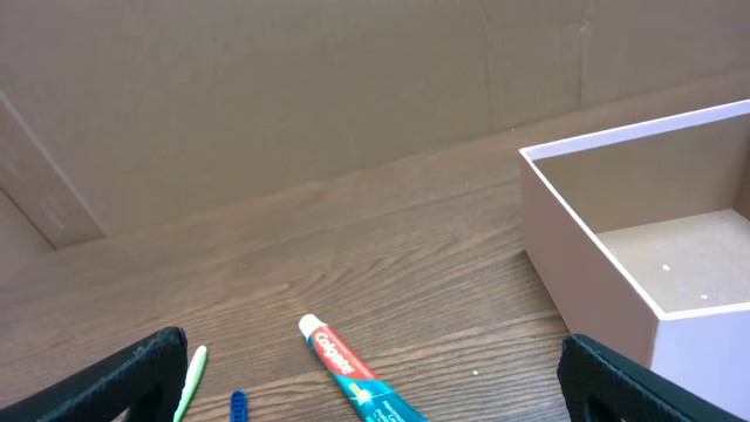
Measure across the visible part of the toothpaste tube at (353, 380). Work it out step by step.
Physical size ≈ 2.3 cm
Opposite edges: (343, 391), (367, 366)
Size in pixels = √((367 − 343)² + (391 − 366)²) = 35 px
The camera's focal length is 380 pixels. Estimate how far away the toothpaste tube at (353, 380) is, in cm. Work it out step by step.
Distance from the camera = focal length × physical size / size in pixels = 380 × 2.3 / 35 = 25.0 cm
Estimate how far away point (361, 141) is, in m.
0.588
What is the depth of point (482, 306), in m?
0.313
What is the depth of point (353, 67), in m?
0.532
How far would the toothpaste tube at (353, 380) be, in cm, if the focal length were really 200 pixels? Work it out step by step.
Distance from the camera = focal length × physical size / size in pixels = 200 × 2.3 / 35 = 13.1 cm
